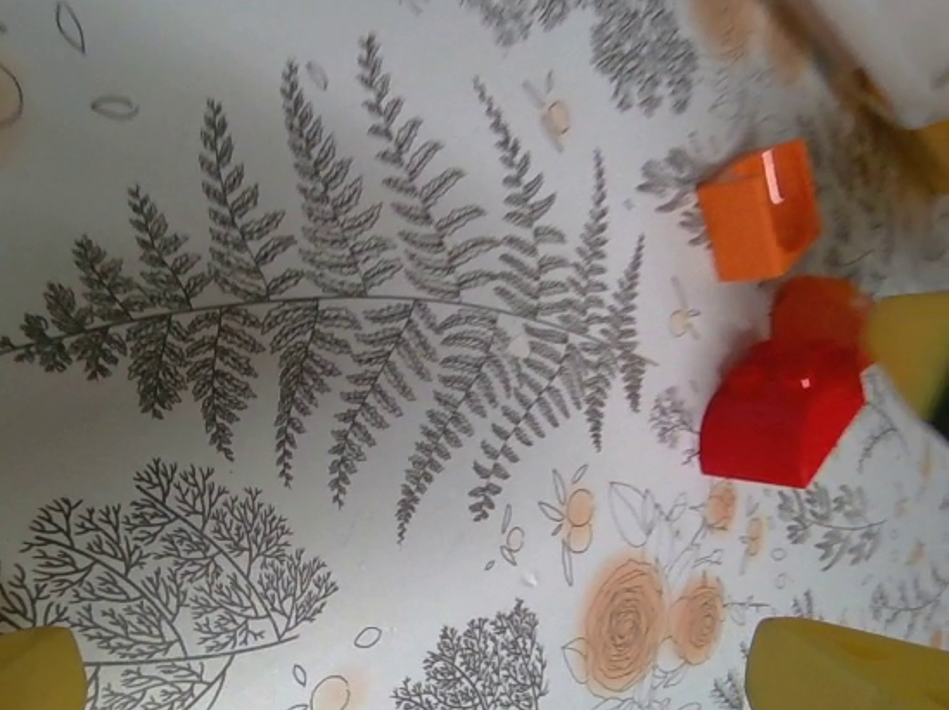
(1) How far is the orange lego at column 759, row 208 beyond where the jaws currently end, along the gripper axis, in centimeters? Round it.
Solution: Approximately 13 centimeters
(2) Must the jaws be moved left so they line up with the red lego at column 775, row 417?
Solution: No
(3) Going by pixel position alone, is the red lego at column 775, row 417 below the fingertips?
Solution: No
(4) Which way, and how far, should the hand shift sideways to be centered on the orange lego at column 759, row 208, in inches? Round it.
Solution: Right 4 inches
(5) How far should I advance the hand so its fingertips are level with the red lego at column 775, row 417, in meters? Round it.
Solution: Approximately 0.11 meters
